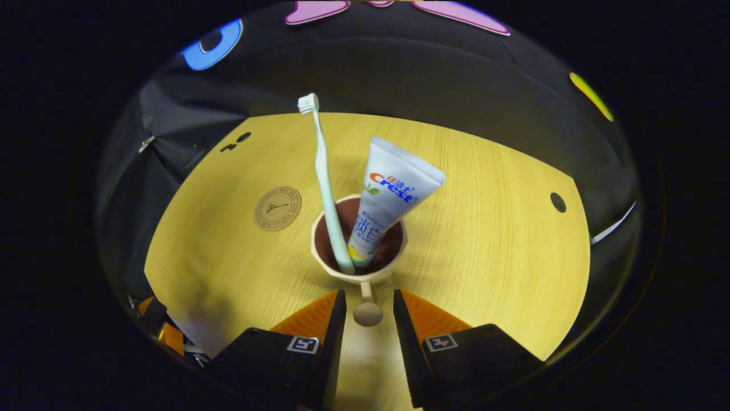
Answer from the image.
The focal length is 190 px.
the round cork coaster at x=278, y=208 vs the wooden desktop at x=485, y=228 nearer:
the wooden desktop
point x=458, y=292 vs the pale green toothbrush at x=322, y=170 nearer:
the pale green toothbrush at x=322, y=170
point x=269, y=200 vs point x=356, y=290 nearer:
point x=356, y=290
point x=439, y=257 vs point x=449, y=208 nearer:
point x=439, y=257
